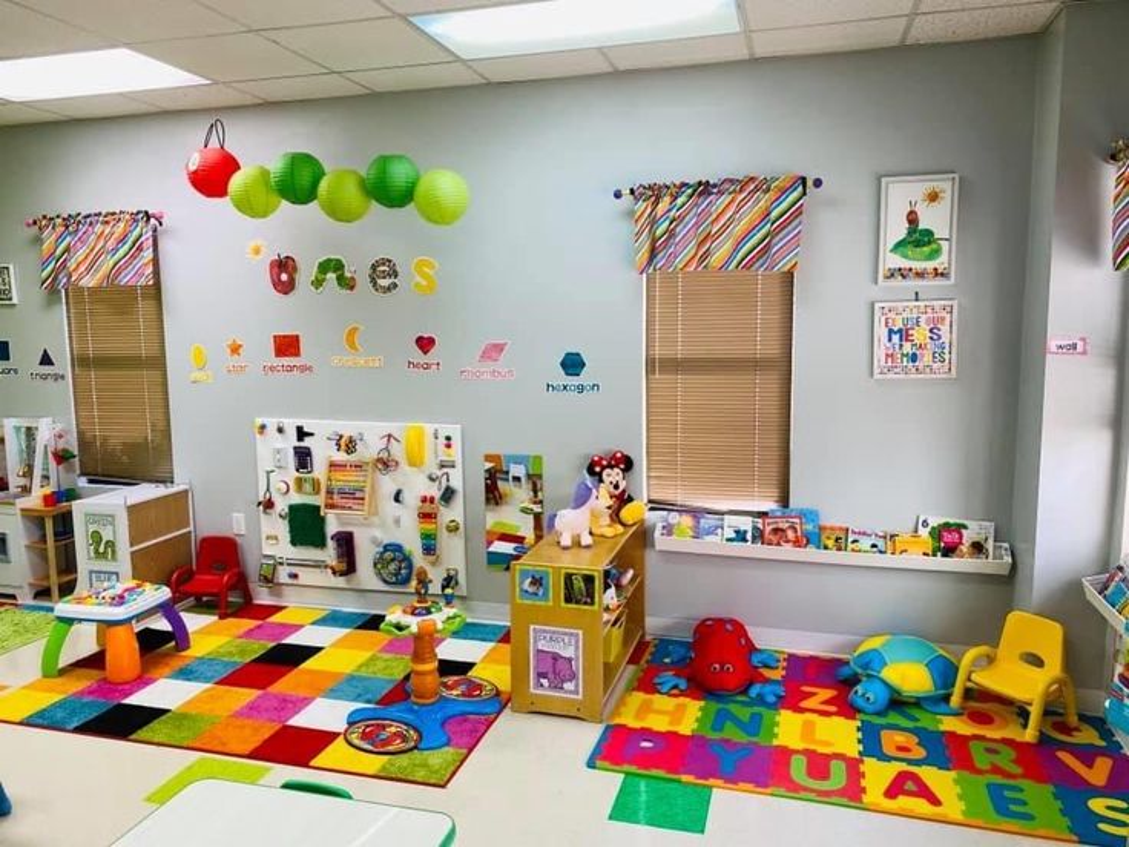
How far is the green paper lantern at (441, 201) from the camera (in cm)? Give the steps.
Edges: (413, 197), (470, 197)
Actual size ≈ 24.3 cm
Size in the image = 470 - 413 = 57 px
Focal length ≈ 860 px
Distance from the camera = focal length * actual size / size in the image = 860 * 24.3 / 57 = 366.6 cm
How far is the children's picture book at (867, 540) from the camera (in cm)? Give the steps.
Edges: (846, 539), (887, 544)
Actual size ≈ 18.4 cm
Size in the image = sqrt((887 - 846)^2 + (544 - 539)^2) = 41 px
Distance from the camera = focal length * actual size / size in the image = 860 * 18.4 / 41 = 386.0 cm
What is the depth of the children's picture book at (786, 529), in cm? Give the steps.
Edges: (761, 531), (803, 531)
Actual size ≈ 19.7 cm
Size in the image = 803 - 761 = 42 px
Distance from the camera = focal length * actual size / size in the image = 860 * 19.7 / 42 = 403.4 cm
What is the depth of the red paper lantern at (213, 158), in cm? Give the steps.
Edges: (224, 123), (191, 187)
Actual size ≈ 32.3 cm
Size in the image = sqrt((224 - 191)^2 + (187 - 123)^2) = 72 px
Distance from the camera = focal length * actual size / size in the image = 860 * 32.3 / 72 = 385.8 cm
